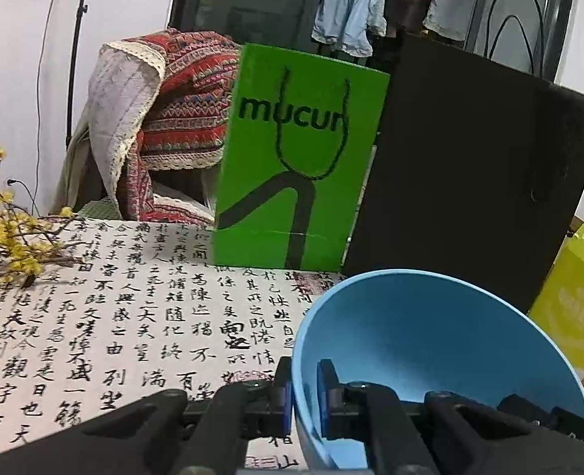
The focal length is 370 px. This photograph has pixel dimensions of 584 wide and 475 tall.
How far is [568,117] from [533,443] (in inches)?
15.72

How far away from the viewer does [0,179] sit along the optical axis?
46.92 inches

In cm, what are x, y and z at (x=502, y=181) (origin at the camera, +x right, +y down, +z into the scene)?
(24.0, -7.0, 37.9)

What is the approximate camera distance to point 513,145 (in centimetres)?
36.2

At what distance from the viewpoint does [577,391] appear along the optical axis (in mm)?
136

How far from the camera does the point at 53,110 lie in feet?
4.44

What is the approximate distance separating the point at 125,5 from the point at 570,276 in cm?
181.1

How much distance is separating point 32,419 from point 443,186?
480 mm

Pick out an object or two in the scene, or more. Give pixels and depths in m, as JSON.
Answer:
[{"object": "tall matte black paper bag", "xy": [470, 181], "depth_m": 0.399}]

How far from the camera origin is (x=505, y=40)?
1873mm

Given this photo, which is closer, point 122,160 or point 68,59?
point 122,160

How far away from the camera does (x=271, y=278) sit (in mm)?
473

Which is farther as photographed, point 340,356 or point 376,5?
point 376,5

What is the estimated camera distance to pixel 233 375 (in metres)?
0.32

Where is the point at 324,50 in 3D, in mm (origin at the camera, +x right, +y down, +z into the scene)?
(214, -1301, 2363)

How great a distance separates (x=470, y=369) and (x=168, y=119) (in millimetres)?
920

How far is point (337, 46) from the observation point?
226.3 centimetres

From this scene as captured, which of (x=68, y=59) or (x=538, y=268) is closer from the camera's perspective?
(x=538, y=268)
